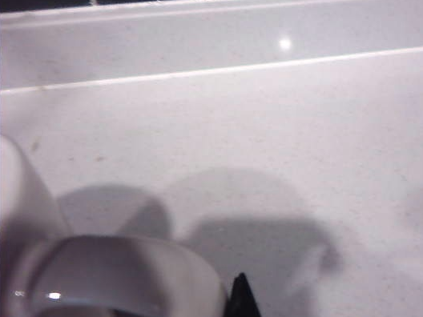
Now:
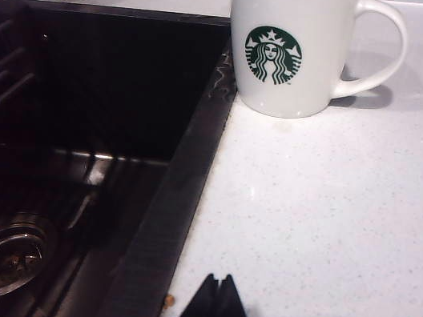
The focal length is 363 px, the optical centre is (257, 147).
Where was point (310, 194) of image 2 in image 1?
out of view
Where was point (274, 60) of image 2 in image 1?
out of view
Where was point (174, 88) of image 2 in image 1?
out of view
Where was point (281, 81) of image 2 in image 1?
out of view
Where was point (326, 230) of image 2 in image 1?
out of view
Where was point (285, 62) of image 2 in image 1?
out of view
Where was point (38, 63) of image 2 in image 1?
out of view
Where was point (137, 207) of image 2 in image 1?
out of view
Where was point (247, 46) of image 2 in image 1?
out of view
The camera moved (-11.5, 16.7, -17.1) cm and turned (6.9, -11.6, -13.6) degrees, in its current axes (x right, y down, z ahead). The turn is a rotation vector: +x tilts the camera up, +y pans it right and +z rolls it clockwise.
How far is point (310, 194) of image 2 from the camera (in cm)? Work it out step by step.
In image 1: out of view, so can't triangulate
Estimated depth ~ 21.0 cm
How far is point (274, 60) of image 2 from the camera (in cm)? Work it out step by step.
In image 1: out of view, so can't triangulate
Estimated depth ~ 23.7 cm
